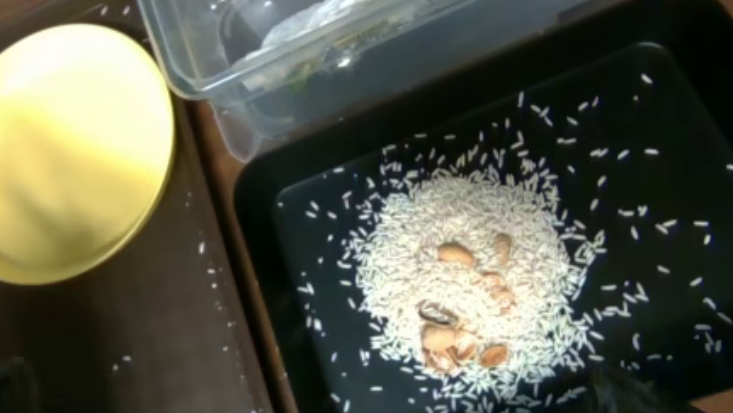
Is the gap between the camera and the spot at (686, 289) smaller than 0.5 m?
yes
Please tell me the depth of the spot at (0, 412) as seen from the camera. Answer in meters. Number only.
0.079
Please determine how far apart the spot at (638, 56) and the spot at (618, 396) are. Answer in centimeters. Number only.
28.8
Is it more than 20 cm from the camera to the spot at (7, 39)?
yes
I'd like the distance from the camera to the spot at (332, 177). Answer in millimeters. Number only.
338
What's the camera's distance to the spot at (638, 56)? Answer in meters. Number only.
0.330
